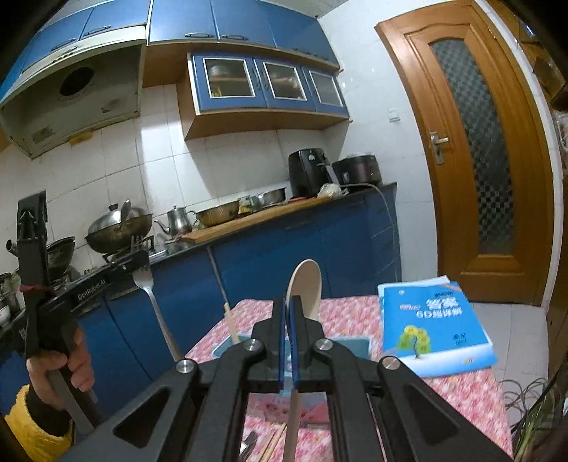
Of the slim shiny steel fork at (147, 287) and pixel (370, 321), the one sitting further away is pixel (370, 321).
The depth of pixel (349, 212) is 1048 millimeters.
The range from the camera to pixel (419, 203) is 1212 millimeters.
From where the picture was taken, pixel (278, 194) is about 1119 millimeters away.
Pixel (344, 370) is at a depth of 63 millimeters.
